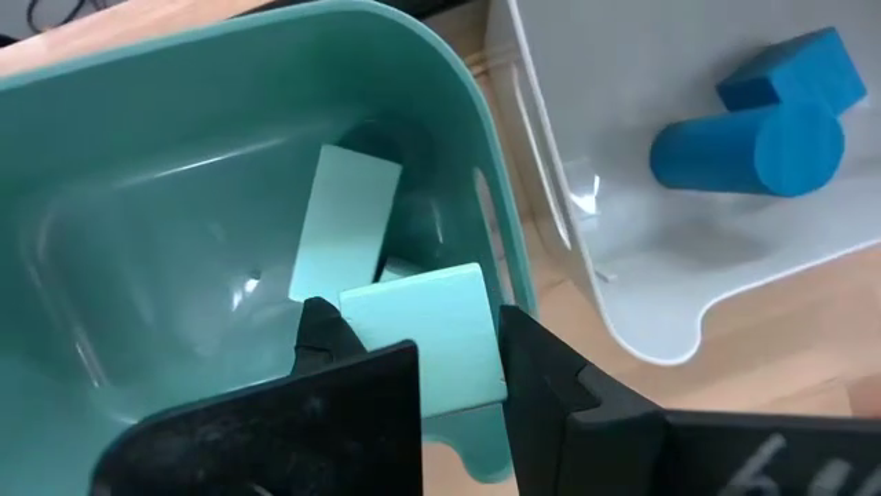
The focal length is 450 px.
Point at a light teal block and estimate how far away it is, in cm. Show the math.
Pixel: (355, 178)
Edges: (305, 221), (381, 240)
Apparent size = sqrt((381 - 305)**2 + (240 - 221)**2) = 78 px
Real size ~ 2.8 cm
Depth = focal length * real size / apparent size = 450 * 2.8 / 78 = 16.2 cm
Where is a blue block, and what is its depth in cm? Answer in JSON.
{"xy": [803, 70], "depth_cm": 16.0}
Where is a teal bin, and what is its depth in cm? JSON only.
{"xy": [167, 131], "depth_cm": 15.9}
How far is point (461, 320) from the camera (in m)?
0.093
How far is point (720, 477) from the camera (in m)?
0.040
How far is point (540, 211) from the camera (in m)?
0.187
